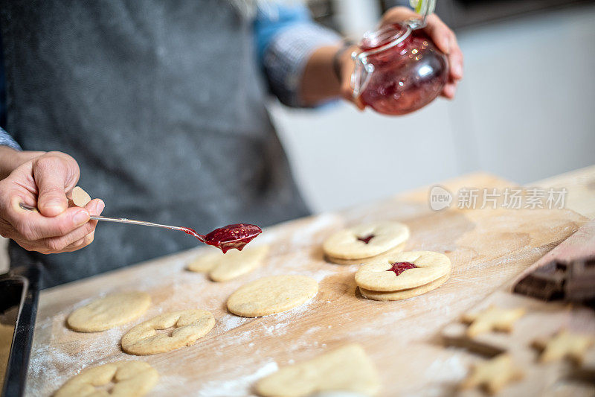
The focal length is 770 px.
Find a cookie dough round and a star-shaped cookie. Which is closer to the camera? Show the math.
Cookie dough round: pixel (408, 276), depth ≈ 57.2 cm
Star-shaped cookie: pixel (491, 320), depth ≈ 48.9 cm
Compare the depths: 48.9 < 57.2
Closer: star-shaped cookie
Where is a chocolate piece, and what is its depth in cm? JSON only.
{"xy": [544, 282], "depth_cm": 50.7}
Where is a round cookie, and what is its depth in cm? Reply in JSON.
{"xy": [114, 374], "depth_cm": 54.1}
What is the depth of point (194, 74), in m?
0.80
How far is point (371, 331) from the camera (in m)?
0.53
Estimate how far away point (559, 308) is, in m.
0.49
